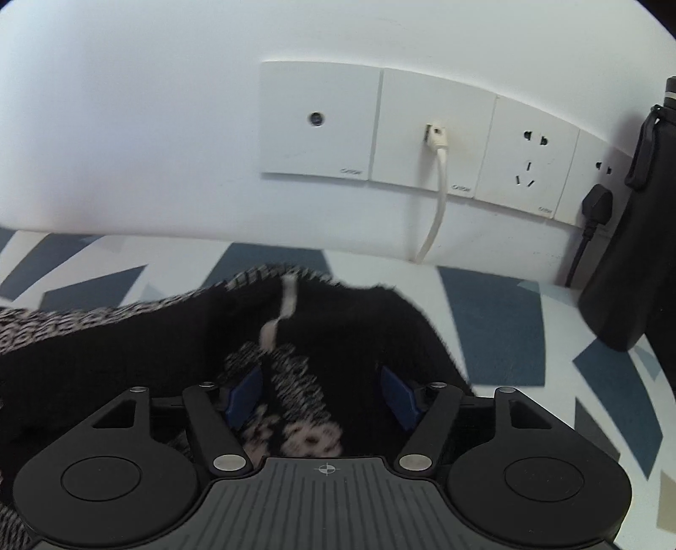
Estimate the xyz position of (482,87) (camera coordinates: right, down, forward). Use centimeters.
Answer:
(11.5, -14.8, 17.2)

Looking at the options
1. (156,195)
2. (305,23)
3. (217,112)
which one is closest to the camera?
(305,23)

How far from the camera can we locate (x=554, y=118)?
16.9 cm

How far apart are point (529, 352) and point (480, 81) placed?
20.1cm

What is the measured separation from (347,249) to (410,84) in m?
0.15

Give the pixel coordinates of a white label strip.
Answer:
(287, 305)

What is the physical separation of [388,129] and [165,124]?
180 millimetres

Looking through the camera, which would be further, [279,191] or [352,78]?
[279,191]

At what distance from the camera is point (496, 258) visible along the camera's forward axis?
258 mm

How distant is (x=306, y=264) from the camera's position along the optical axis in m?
0.25

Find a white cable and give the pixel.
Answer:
(442, 196)

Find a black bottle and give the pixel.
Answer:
(634, 237)

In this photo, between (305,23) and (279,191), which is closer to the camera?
(305,23)

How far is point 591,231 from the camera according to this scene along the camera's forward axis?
0.21m

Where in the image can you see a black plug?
[596, 207]

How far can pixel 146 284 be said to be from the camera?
0.22m

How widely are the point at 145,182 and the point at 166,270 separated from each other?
3.59 inches

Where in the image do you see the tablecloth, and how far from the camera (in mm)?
[490, 313], 221 mm

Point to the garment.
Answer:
(338, 322)

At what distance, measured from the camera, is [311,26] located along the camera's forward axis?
16.0 cm

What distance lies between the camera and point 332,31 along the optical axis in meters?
0.16

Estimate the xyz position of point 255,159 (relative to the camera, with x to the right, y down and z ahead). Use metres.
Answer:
(-0.054, -0.105, 0.229)

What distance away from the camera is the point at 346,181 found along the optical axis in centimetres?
23.4
